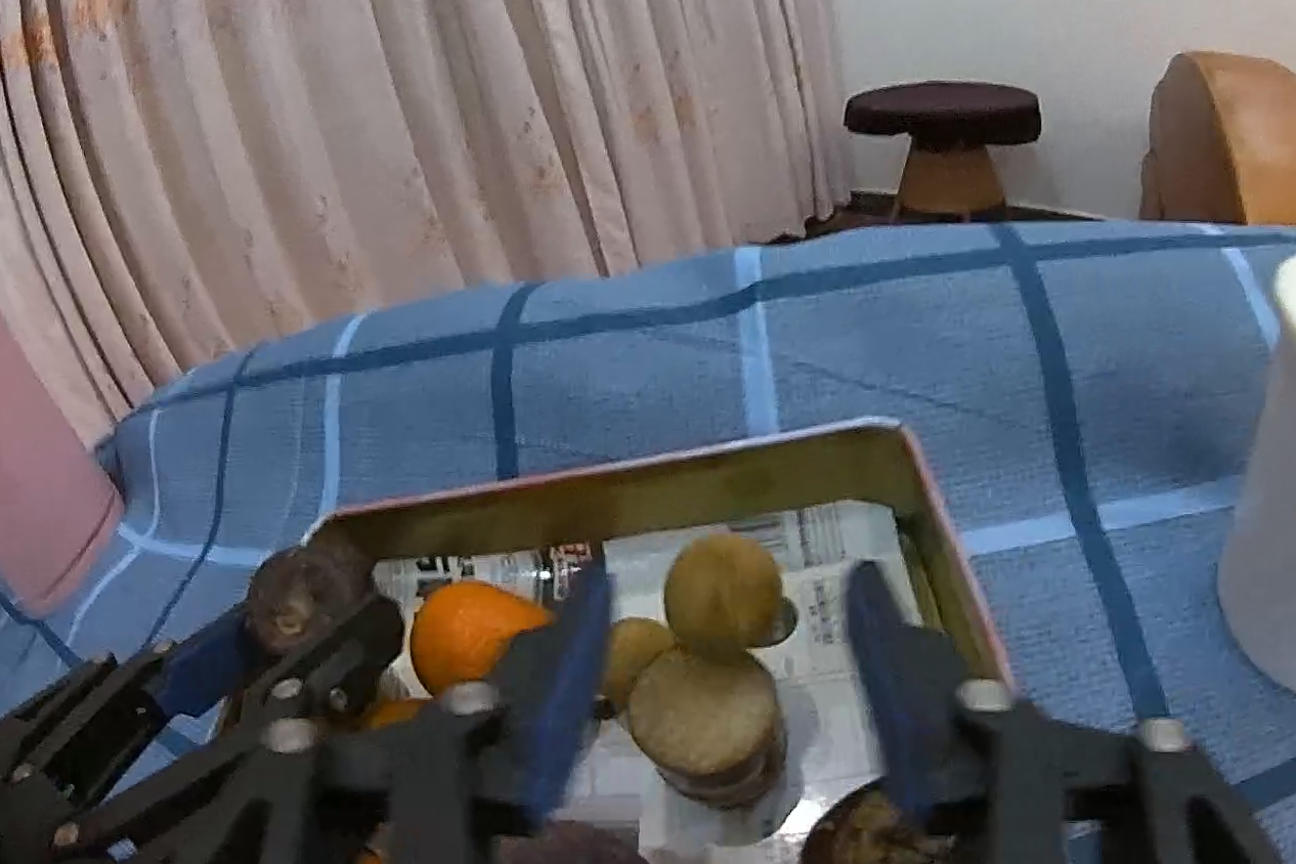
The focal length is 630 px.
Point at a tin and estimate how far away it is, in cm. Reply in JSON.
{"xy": [641, 486], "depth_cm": 18.6}
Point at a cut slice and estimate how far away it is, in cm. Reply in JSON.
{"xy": [704, 719], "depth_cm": 12.4}
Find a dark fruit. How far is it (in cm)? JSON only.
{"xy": [874, 857], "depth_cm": 9.3}
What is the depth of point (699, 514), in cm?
19.5
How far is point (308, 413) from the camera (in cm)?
27.1
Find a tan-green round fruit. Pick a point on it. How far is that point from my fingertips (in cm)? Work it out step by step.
Where the fingertips would meet: at (727, 593), depth ≈ 12.9 cm
Tan-green round fruit: at (725, 602), depth ≈ 10.8 cm
Ahead = object depth - fingertip depth = 10.8 - 12.9 = -2.1 cm
Right of the fingertips ≈ -0.1 cm
Down from the fingertips ≈ -0.4 cm
Total distance = √(ahead² + right² + down²) = √((-2.1)² + (-0.1)² + (-0.4)²) = 2.1 cm
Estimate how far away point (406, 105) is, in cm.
100.2
